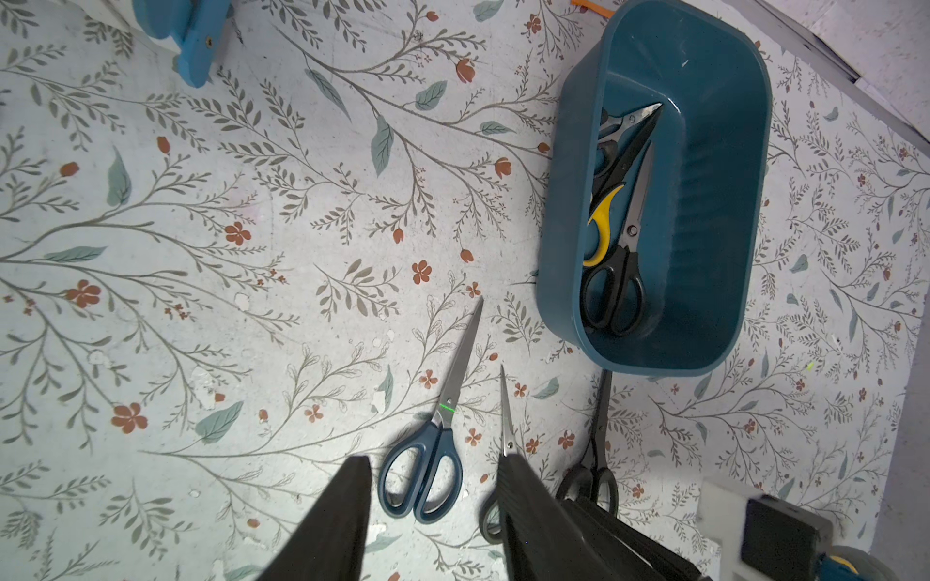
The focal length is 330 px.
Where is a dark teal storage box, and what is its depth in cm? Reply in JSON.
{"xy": [714, 201], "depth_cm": 28.1}
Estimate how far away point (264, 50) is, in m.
0.205
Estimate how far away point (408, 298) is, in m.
0.237
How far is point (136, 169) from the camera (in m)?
0.191
